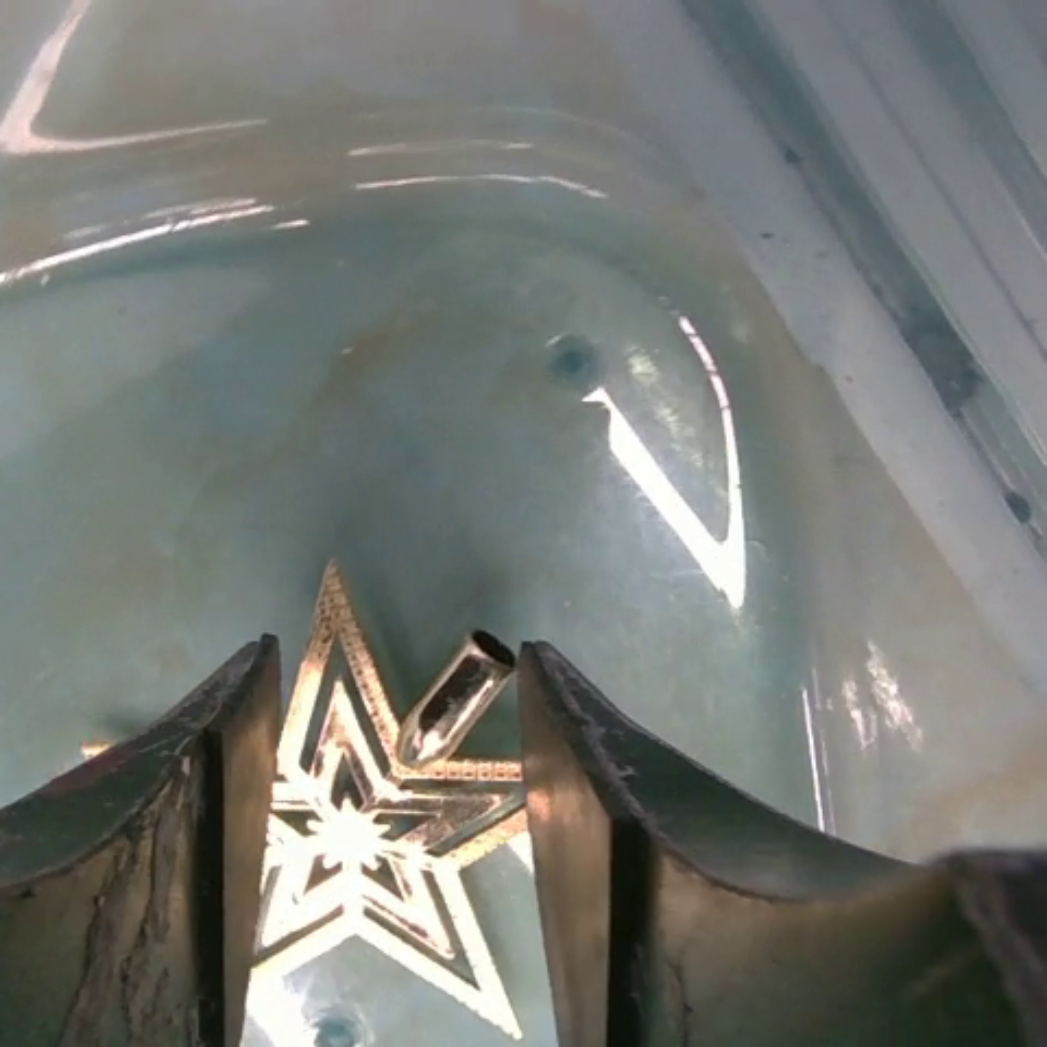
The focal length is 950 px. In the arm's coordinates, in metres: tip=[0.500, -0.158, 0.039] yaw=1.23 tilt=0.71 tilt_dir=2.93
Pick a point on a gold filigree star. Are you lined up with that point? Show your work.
Gold filigree star: at (380, 827)
Spot straight below the gripper: (410, 632)
Gap right in the image ≈ -0.006 m
Gap up in the image ≈ -0.037 m
Image right, in the arm's axes = (cos(yaw), sin(yaw)) = (cos(1.23), sin(1.23)) = (0.334, 0.942)
Image up, in the arm's axes = (-sin(yaw), cos(yaw)) = (-0.942, 0.334)
Move = gap right × image right + gap up × image up = -0.006 × (0.334, 0.942) + (-0.037) × (-0.942, 0.334) = (0.033, -0.018) m
Goal = tip + move = (0.500, -0.158) + (0.033, -0.018) = (0.533, -0.176) m
Length of the move = √(0.033² + (-0.018)²) = 0.038 m
Lined up (within 0.02 m)? 0.038 ≥ 0.02, so no
